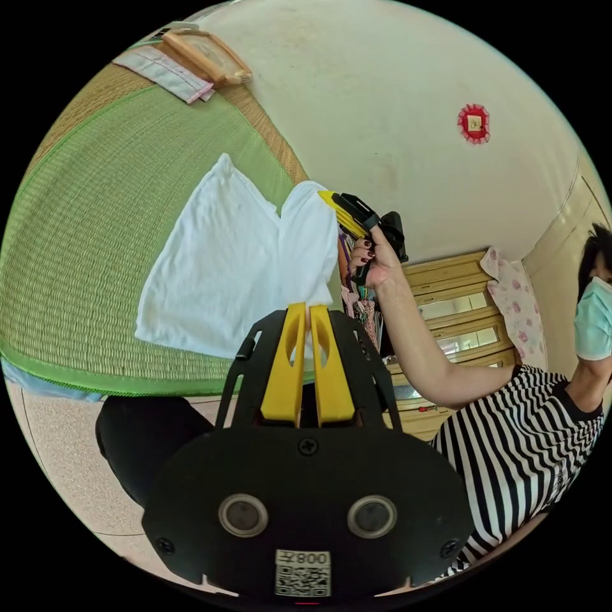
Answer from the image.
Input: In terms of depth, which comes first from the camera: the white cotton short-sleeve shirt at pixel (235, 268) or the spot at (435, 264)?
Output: That would be the white cotton short-sleeve shirt at pixel (235, 268).
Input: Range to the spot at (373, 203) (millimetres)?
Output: 1098 mm.
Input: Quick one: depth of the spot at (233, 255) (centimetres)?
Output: It's 31.0 cm away.
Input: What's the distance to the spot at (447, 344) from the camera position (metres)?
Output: Depth: 1.473 m.
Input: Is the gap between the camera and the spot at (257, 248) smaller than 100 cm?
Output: Yes.
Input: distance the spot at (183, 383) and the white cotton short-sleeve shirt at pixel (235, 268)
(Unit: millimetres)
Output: approx 214 mm
